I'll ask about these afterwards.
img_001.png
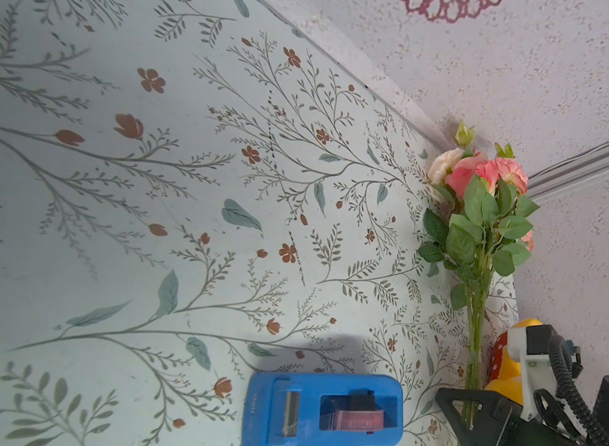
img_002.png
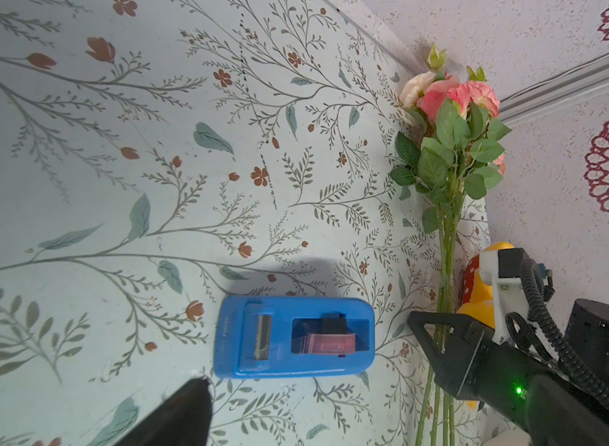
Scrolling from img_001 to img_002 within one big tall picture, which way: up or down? down
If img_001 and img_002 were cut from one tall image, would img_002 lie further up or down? down
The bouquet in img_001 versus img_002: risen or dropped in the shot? dropped
